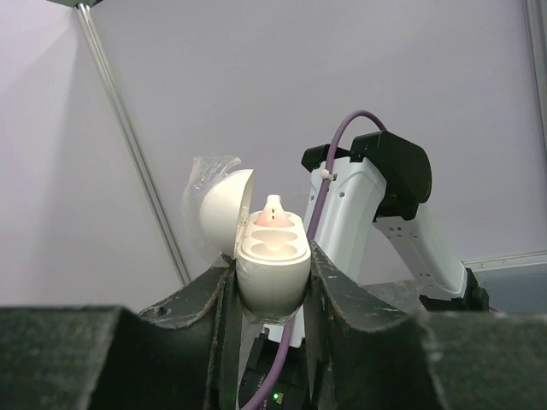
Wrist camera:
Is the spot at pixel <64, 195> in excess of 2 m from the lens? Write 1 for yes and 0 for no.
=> 0
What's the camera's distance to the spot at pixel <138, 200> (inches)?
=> Looks like 39.3 in.
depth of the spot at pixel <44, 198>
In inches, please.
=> The camera is 29.1 in from the spot at pixel <44, 198>.
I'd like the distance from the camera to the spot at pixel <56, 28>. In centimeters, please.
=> Approximately 84.3 cm.
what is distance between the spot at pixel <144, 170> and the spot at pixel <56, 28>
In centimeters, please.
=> Approximately 41.4 cm.
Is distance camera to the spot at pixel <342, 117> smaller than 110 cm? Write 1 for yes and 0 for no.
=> 1
